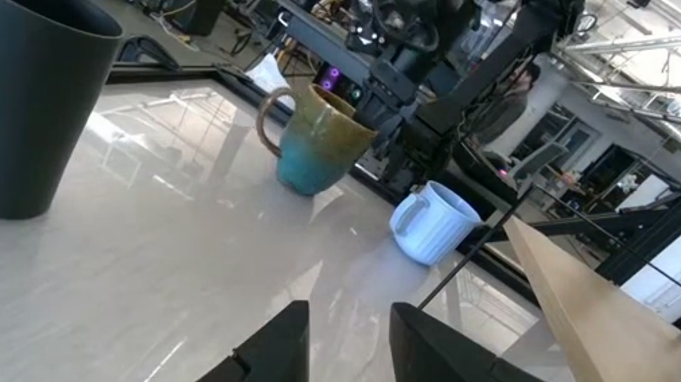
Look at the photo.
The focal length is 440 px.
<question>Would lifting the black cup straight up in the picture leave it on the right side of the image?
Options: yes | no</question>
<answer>no</answer>
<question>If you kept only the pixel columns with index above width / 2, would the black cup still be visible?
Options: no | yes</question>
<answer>no</answer>
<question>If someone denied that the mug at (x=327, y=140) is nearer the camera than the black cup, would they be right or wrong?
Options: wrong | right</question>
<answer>right</answer>
